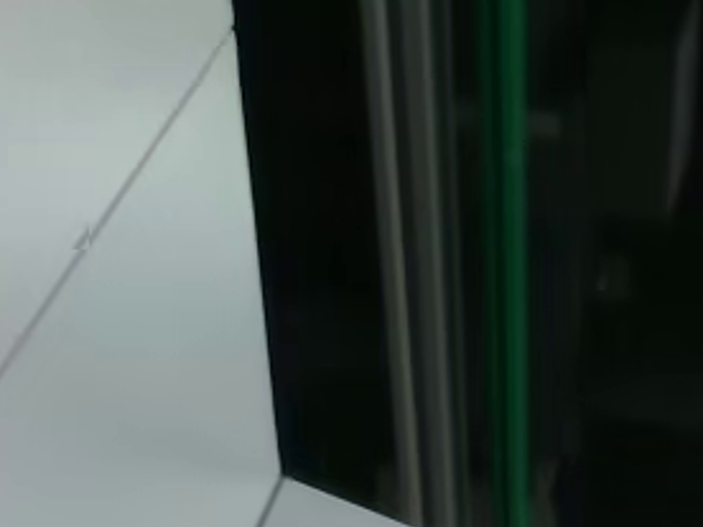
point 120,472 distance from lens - 82.9cm
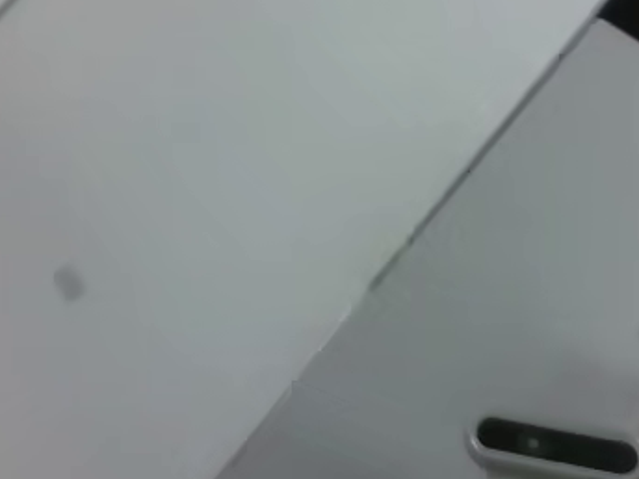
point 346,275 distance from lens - 106.9cm
